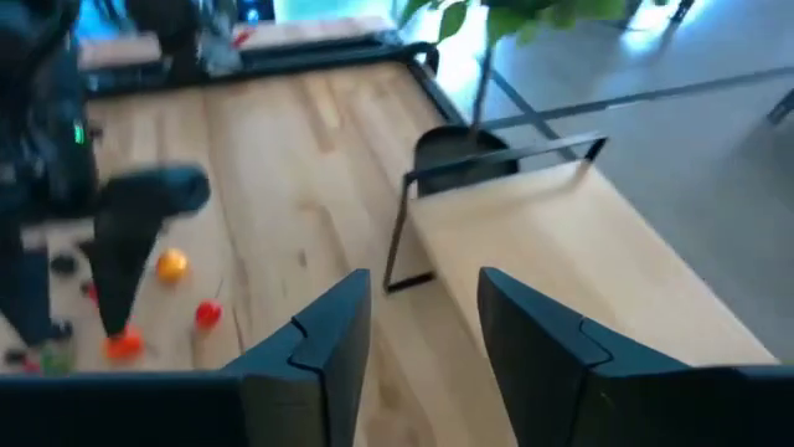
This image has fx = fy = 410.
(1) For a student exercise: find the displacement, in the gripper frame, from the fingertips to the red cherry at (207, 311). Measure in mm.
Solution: left: 194, then down: 166, then forward: 242
